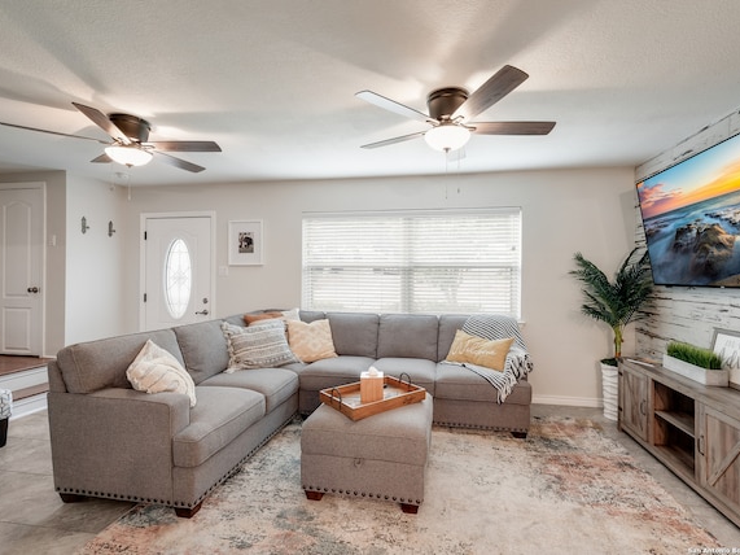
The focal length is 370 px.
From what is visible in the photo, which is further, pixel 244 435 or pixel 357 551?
pixel 244 435

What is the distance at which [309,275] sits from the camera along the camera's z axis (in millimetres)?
4555

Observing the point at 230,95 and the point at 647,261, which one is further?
the point at 647,261

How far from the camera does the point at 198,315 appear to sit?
4.82 m

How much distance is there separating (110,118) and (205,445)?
92.9 inches

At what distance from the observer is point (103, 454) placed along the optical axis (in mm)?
2086

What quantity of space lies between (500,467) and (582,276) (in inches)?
87.8

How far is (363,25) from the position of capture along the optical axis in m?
1.68

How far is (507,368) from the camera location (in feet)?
9.97

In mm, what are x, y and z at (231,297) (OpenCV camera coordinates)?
(-1758, 256, 4731)

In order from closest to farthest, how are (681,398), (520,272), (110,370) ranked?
(110,370) < (681,398) < (520,272)

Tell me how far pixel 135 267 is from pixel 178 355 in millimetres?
2863

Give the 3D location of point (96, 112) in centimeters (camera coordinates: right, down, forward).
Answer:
(-160, -97, 222)

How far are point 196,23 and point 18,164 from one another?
3.86 m

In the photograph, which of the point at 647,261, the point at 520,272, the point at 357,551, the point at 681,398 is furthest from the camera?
the point at 520,272

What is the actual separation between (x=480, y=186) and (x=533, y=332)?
1712mm

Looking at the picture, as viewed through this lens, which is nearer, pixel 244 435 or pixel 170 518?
pixel 170 518

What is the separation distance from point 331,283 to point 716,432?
11.7 feet

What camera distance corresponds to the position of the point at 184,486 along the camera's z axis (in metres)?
2.01

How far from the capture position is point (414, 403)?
7.87 ft

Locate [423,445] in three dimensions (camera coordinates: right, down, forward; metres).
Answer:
(0.30, 0.93, 2.02)

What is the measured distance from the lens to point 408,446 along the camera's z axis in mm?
2024

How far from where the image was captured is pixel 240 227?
469 cm
